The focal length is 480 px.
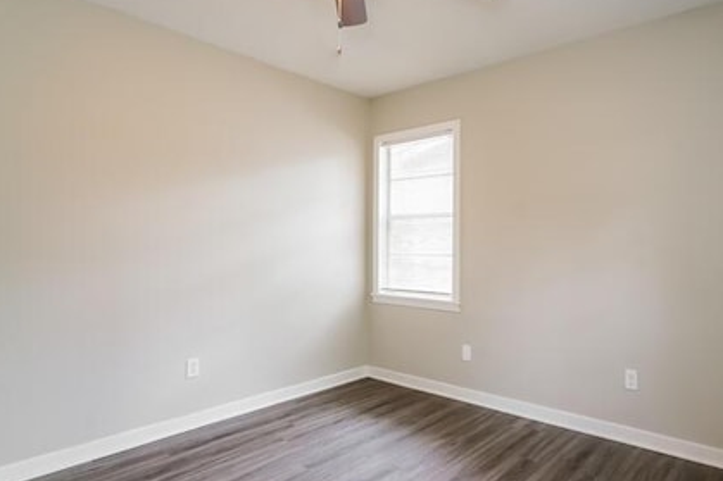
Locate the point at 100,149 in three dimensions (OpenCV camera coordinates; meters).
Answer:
(-1.52, -0.55, 3.05)

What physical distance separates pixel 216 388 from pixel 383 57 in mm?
2689

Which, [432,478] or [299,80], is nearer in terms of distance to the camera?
[432,478]

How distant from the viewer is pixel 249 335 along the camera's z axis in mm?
3724

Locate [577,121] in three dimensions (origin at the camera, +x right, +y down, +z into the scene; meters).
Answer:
(1.50, -0.82, 3.13)

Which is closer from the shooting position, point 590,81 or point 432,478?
point 432,478

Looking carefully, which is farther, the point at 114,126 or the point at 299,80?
the point at 299,80

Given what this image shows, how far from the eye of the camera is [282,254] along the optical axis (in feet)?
12.9

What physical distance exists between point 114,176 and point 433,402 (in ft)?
9.02

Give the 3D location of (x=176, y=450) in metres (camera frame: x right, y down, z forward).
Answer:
(-1.09, 1.27, 3.09)

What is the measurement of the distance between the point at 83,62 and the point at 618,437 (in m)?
3.97

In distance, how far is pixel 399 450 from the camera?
2.94 meters

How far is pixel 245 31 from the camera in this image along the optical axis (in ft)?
10.7

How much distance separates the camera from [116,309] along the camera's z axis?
10.2 feet

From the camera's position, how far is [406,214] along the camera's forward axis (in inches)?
172

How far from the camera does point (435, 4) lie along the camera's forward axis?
107 inches

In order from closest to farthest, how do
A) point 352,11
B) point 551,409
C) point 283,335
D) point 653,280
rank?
point 352,11
point 653,280
point 551,409
point 283,335

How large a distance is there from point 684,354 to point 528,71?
2.18 metres

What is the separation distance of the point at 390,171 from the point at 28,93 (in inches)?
105

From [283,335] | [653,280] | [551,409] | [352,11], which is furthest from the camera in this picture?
[283,335]

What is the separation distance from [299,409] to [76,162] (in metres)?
2.21

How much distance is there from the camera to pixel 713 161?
2527 mm

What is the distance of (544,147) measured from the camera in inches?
130
